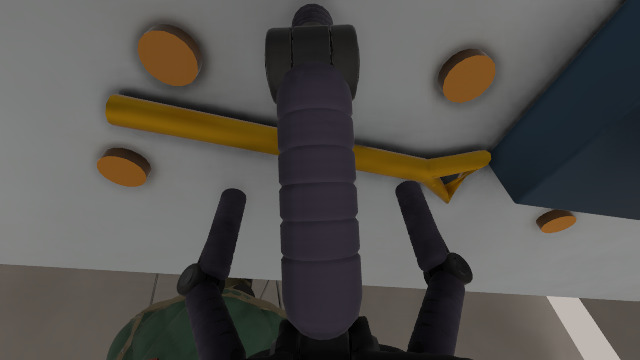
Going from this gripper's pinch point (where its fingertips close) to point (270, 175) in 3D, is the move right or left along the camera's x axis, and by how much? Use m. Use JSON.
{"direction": "left", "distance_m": 0.034}

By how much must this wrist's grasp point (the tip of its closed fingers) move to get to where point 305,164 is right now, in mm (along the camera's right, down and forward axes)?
(-2, 11, -90)

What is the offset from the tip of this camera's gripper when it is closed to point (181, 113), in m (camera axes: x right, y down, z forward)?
(-0.071, -0.021, 0.006)

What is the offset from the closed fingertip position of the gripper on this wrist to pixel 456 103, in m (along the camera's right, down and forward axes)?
(0.077, -0.030, 0.018)

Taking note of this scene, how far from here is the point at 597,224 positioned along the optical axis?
0.817 feet

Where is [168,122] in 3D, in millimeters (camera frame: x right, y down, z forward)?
(-77, -29, 136)

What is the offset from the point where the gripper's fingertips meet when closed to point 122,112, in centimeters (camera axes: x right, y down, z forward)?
(-9.6, -2.0, -0.1)

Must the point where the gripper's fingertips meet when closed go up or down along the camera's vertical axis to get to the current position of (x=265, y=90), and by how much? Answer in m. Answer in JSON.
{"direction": "up", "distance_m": 0.034}

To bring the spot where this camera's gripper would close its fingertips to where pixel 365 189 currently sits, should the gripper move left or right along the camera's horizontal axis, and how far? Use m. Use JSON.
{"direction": "right", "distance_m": 0.035}

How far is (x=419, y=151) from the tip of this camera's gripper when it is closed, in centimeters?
7.9

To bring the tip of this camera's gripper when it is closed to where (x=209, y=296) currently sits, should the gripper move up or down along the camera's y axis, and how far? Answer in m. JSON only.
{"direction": "down", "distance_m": 0.060}

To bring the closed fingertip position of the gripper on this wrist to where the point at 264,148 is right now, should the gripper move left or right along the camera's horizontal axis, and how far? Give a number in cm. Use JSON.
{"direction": "left", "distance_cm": 3.0}

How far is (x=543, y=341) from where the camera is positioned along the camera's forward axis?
174.7 cm

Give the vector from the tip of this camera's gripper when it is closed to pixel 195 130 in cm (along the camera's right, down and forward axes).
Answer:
(-6.4, -1.3, 0.7)

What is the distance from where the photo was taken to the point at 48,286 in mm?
1345

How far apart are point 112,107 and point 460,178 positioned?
0.206m

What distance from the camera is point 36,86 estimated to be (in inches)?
5.30

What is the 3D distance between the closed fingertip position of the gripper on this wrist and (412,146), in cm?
7.2
